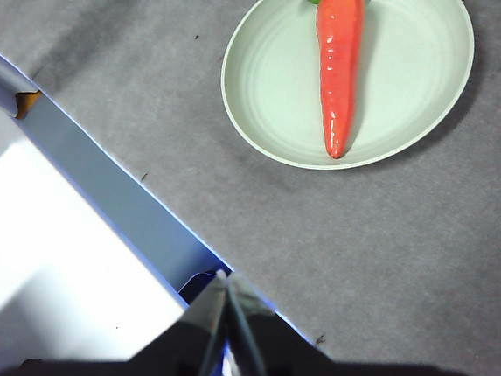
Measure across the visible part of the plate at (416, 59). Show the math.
True span ≈ 19.1 cm
Edge pixels: (221, 84), (464, 84)
Span in pixels = 464 - 221 = 243 px
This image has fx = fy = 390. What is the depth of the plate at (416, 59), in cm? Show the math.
Depth = focal length * true span / span in pixels = 390 * 19.1 / 243 = 30.7 cm
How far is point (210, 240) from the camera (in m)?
0.34
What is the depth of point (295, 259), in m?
0.31
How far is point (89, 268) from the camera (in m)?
0.38
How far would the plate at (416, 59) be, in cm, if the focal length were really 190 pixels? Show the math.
Depth = focal length * true span / span in pixels = 190 * 19.1 / 243 = 14.9 cm
